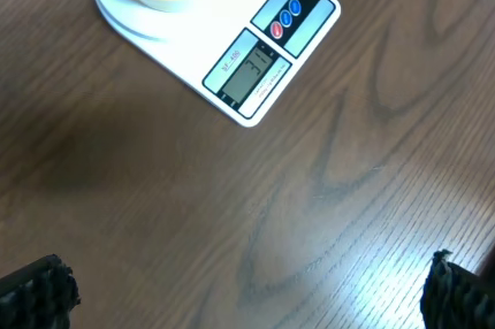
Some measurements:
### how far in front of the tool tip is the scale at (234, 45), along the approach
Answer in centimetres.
27.9 cm

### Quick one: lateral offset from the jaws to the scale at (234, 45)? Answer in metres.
left by 0.017 m

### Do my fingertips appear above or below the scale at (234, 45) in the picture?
below

